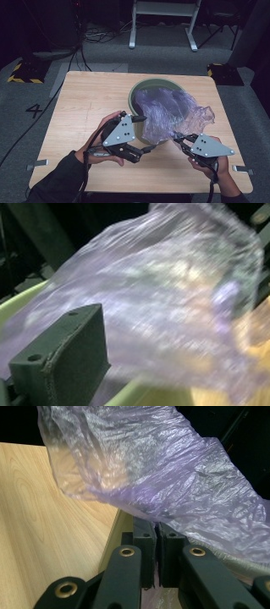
Find the distance between point (44, 230) and the camera. [centimeters] Just the number. -> 153.1
Find the distance between point (48, 343) and the camera. [centimeters] Just the number. -> 8.1
Find the distance between point (0, 222) and the camera. [centimeters] Just the number. -> 198.1
Find the distance between point (241, 309) and the camera. [centimeters] Just the number. -> 16.3
Find the distance between point (27, 301) and the camera. [centimeters] Just the number. -> 33.4
Find the distance between point (3, 316) and the camera. [centimeters] Just the number. -> 32.2
